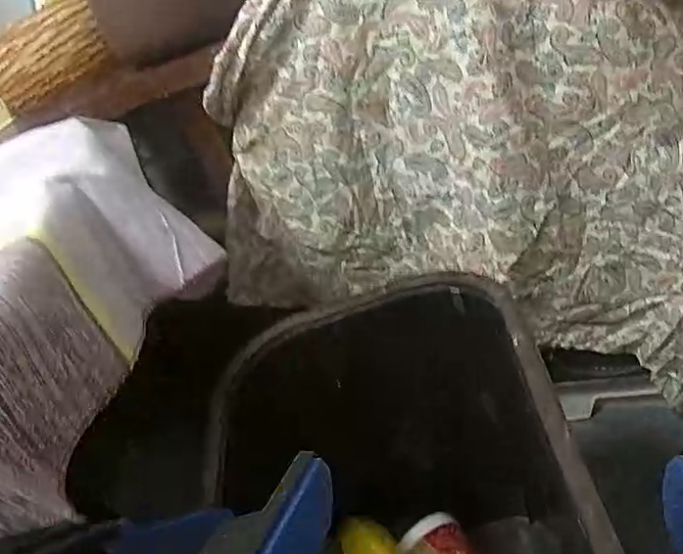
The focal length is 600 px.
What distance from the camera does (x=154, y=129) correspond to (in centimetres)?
73.4

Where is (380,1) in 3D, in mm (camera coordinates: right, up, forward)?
(26, 262, 535)

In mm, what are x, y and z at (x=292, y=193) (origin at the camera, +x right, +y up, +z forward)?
(-57, 94, 678)

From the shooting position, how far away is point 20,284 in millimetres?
276

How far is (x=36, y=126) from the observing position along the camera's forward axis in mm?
755

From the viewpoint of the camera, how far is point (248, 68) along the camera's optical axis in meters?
0.608

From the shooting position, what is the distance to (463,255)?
647mm

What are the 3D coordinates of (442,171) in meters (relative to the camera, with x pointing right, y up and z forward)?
(0.102, 0.109, 0.610)

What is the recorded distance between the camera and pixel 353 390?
0.449 metres

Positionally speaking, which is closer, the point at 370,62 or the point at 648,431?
the point at 370,62

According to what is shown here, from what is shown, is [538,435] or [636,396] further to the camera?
[636,396]

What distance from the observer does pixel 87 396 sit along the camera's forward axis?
29.1 cm

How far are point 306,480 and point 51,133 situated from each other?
53.0cm

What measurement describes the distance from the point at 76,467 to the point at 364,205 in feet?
1.481

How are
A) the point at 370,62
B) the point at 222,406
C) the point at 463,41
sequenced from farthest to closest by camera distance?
1. the point at 370,62
2. the point at 463,41
3. the point at 222,406

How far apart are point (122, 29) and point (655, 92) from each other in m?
0.581

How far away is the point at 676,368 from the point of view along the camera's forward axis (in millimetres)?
666

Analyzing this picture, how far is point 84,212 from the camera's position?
34.5 centimetres

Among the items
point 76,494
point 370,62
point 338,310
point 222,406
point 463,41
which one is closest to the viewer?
point 76,494

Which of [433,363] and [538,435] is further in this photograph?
[433,363]

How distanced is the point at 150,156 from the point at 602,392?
2.275 feet

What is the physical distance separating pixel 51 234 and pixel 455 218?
0.435 metres

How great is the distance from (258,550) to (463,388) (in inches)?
14.53
